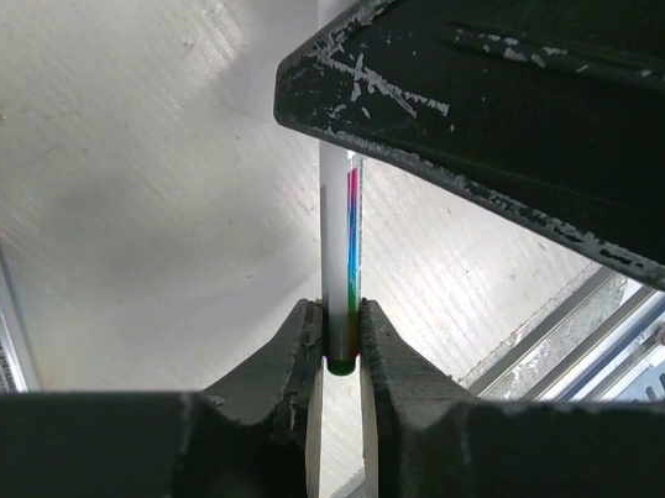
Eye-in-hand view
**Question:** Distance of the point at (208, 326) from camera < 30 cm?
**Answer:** Yes

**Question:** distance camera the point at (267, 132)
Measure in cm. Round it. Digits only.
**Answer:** 16

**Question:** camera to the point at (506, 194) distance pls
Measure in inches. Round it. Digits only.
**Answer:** 3

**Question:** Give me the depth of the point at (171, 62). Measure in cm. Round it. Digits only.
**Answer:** 14

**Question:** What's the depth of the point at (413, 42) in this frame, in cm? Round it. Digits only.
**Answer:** 8

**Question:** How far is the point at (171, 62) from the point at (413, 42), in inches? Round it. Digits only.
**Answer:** 4

